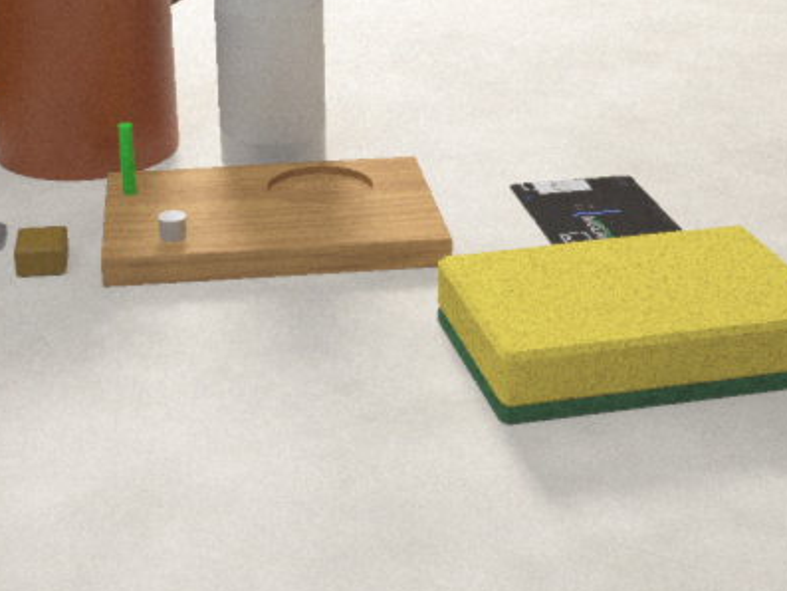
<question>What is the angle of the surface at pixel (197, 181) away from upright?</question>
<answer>90°</answer>
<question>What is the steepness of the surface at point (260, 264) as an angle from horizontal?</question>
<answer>90°</answer>
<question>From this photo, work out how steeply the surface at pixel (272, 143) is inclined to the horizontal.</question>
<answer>89°</answer>
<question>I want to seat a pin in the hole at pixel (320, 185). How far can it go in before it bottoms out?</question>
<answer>0.4 cm</answer>
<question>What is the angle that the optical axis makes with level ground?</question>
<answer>27°</answer>
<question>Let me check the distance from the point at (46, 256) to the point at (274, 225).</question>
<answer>8.7 cm</answer>
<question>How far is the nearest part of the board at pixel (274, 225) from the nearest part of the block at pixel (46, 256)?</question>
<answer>1.4 cm</answer>
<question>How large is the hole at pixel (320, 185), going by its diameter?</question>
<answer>4.3 cm</answer>
